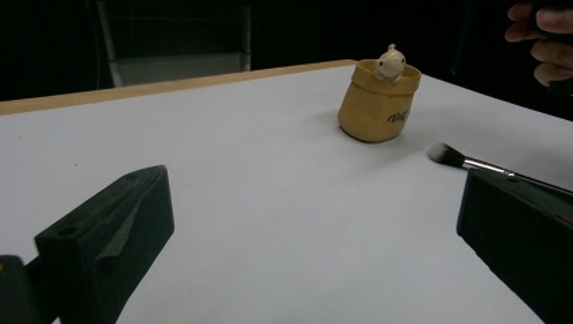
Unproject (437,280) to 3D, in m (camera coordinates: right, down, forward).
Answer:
(0.100, 0.078, 0.194)

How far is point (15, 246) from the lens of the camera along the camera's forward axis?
0.596ft

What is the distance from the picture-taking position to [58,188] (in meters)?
0.23

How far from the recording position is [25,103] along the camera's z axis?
380mm

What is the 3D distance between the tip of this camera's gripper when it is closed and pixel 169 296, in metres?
0.12

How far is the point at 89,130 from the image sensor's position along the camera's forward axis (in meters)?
0.30

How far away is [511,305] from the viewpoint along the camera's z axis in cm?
18.5

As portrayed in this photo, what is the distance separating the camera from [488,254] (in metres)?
0.08

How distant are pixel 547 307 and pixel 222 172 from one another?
238 millimetres

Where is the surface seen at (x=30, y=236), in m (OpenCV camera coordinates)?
(-0.166, 0.048, 0.189)

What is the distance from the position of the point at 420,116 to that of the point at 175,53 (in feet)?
5.02

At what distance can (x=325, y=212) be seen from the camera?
0.780 ft

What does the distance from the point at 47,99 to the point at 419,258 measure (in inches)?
19.23

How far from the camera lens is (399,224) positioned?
23.5 centimetres

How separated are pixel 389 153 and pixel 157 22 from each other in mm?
1564

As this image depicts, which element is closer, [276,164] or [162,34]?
[276,164]

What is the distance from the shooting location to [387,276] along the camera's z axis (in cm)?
19.2

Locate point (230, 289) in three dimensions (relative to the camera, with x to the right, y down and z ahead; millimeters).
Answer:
(-34, 75, 173)

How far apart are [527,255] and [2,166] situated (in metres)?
0.34

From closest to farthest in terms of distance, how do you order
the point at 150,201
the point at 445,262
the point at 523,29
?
the point at 150,201, the point at 445,262, the point at 523,29

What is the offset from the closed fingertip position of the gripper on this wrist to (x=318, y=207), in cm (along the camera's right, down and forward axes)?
(1.6, 2.9, 12.9)

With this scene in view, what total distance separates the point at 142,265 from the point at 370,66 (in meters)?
0.35

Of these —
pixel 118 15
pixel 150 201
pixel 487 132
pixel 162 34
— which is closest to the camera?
pixel 150 201

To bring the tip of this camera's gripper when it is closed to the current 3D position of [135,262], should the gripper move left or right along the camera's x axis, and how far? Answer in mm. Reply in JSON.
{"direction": "left", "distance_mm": 45}

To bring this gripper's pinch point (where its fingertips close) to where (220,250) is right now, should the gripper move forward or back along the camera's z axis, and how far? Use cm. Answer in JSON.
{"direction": "forward", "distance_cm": 8.3}

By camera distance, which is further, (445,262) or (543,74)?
(543,74)

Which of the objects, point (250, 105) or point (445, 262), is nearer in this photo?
point (445, 262)
